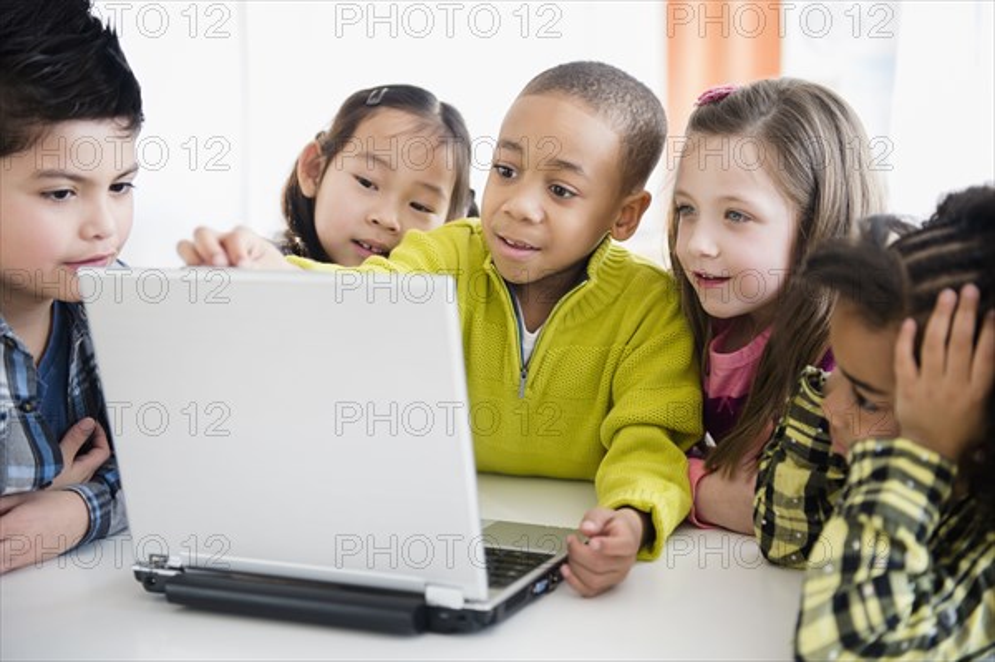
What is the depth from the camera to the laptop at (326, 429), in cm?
91.5
